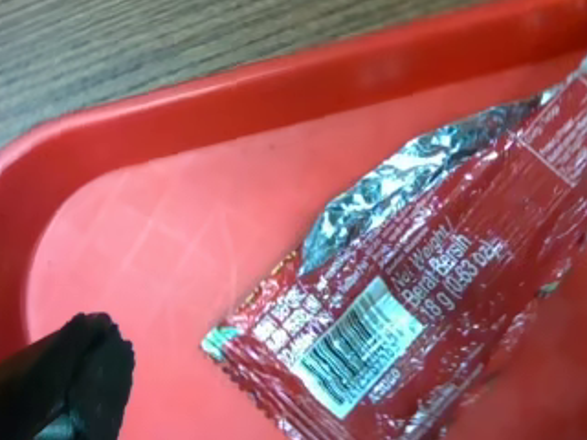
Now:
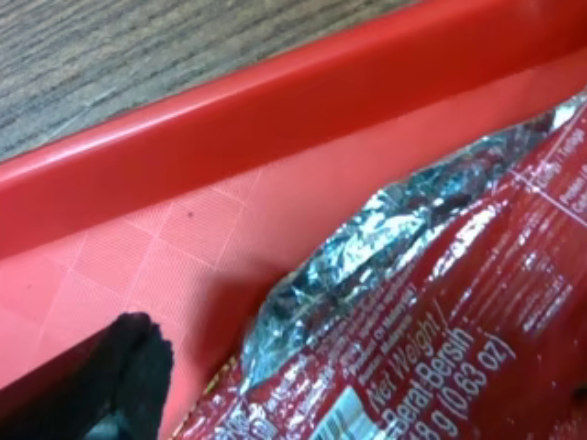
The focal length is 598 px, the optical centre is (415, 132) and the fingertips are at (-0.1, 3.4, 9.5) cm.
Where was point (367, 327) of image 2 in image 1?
[395, 233]
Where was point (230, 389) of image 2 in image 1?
[289, 273]
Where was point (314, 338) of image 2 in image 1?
[355, 240]
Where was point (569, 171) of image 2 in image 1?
[547, 133]
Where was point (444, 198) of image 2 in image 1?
[459, 148]
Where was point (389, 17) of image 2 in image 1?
[430, 19]
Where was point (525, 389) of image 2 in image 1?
[504, 279]
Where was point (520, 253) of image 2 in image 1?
[508, 187]
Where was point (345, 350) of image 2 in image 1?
[378, 249]
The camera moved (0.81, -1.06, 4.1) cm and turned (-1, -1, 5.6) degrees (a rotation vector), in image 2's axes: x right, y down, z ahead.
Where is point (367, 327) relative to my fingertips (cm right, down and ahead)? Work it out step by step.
Match in image 1: (395, 233)
Lens distortion: small
Corrected for the turn = (395, 233) rotated by (1, 1, -5.6) degrees = (415, 223)
Parallax in y = 223 - 327 = -104 px
Pixels from centre = 223 - 132 = 91 px
Depth = (focal length * move down - pixels from centre * move ahead) / parallax = (598 * (-1.06) - 91 * 4.1) / (-104) = (-633.88 - 373.1) / (-104) = -1006.98 / (-104) = 9.7 cm
Right of the camera = (x - centre x) * depth / focal length = (367 - 415) * 9.7 / 598 = -0.8 cm
Down from the camera = (y - centre y) * depth / focal length = (327 - 132) * 9.7 / 598 = 3.2 cm
Offset = (right, down, depth) - fingertips = (-0.8, 3.2, 9.7) - (-0.1, 3.4, 9.5) = (-0.7, -0.2, 0.2) cm
Between the fingers? yes
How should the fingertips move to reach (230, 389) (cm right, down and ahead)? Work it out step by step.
Match in image 1: (289, 273)
Lens distortion: small
Corrected for the turn = (289, 273) rotated by (1, 1, -5.6) degrees = (314, 273)
Parallax in y = 273 - 389 = -116 px
Pixels from centre = 273 - 132 = 141 px
Depth = (focal length * move down - pixels from centre * move ahead) / parallax = (598 * (-1.06) - 141 * 4.1) / (-116) = (-633.88 - 578.1) / (-116) = -1211.98 / (-116) = 10.4 cm
Right of the camera = (x - centre x) * depth / focal length = (230 - 415) * 10.4 / 598 = -3.2 cm
Down from the camera = (y - centre y) * depth / focal length = (389 - 132) * 10.4 / 598 = 4.5 cm
Offset = (right, down, depth) - fingertips = (-3.2, 4.5, 10.4) - (-0.1, 3.4, 9.5) = (-3.1, 1.1, 0.9) cm
Between the fingers? maybe
